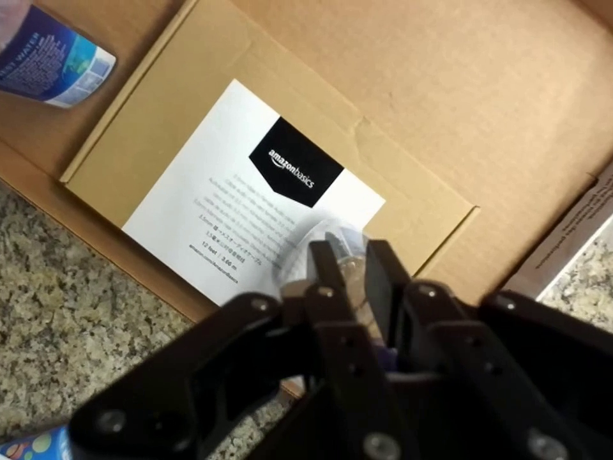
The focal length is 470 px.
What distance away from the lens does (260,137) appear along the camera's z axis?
0.307 meters

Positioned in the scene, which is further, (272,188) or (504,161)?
(504,161)

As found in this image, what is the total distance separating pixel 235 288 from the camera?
1.051 feet

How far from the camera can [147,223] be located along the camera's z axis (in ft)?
1.020

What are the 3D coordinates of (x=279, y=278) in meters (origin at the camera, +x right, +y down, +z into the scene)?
(-0.019, 0.034, 0.321)

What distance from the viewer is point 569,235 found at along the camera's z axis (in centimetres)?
32.9

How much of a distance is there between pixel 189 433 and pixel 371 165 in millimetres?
250

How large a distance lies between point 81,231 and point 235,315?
0.764 feet

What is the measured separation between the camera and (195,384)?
9.2 cm

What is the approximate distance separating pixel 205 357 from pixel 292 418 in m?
0.023

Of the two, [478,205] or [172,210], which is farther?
[478,205]

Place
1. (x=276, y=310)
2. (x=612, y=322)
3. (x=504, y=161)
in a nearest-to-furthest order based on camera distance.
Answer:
(x=276, y=310) < (x=504, y=161) < (x=612, y=322)

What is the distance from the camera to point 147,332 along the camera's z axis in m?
0.353

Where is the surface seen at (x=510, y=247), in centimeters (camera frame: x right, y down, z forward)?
(14.6, 1.3, 35.1)

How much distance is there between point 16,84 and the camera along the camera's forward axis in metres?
0.232

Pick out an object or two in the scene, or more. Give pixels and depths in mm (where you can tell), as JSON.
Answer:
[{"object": "bottle", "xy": [357, 293]}, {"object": "carton", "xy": [241, 166], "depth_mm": 309}, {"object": "cardboard tray", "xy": [502, 102], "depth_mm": 334}]

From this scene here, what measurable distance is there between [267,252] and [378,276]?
0.568 feet

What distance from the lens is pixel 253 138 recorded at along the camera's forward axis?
30.7cm
